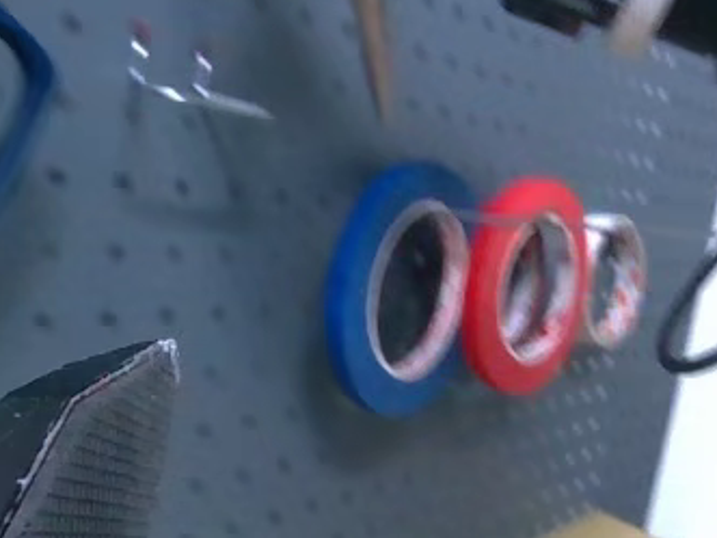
Query: Compute the depth of pixel (329, 342) in camera coordinates. I need it in centimetres.
Result: 35 centimeters
Query: Which lies at the greater depth: pixel (374, 199) or pixel (426, 508)?
Result: pixel (426, 508)
Query: I want to know how far pixel (277, 173) is from the camera. I need it in centimetres.
Result: 33 centimeters
